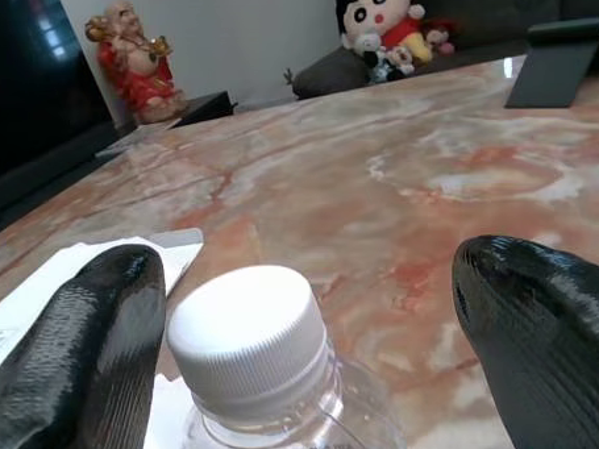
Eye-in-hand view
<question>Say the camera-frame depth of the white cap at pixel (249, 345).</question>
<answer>3.4in or so.</answer>
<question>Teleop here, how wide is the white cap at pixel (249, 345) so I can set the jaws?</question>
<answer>It measures about 1.0in.</answer>
